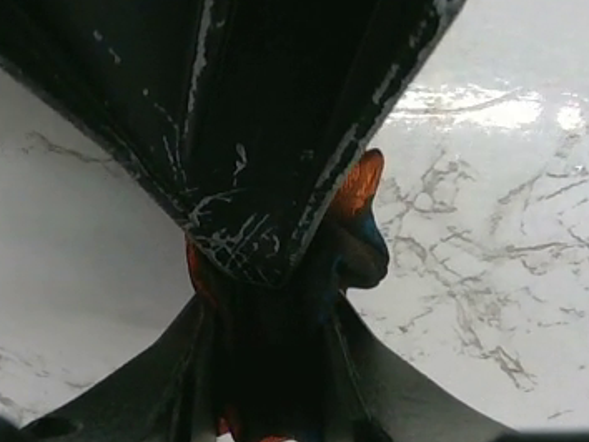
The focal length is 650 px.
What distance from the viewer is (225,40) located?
70mm

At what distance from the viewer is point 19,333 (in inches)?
6.46

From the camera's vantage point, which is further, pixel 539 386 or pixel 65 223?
pixel 539 386

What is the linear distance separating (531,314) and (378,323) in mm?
39

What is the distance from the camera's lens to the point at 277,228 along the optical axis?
99mm

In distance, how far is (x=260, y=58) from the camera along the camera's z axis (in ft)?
0.24

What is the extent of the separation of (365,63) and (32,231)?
0.11 m

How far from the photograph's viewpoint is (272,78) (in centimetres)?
7.4

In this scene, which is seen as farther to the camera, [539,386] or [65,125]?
[539,386]

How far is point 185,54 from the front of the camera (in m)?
0.07

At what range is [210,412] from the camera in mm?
115

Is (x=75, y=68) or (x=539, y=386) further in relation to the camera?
(x=539, y=386)

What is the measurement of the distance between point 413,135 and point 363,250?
3.4 centimetres

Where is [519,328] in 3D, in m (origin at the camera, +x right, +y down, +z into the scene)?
(0.058, 0.028, 0.169)

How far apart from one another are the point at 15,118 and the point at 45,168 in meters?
0.01

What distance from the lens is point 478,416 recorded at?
79mm

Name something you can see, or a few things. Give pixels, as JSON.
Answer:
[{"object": "bunched tie", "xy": [358, 223]}]

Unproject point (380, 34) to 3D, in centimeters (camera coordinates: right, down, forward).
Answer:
(0.8, -1.9, 6.5)
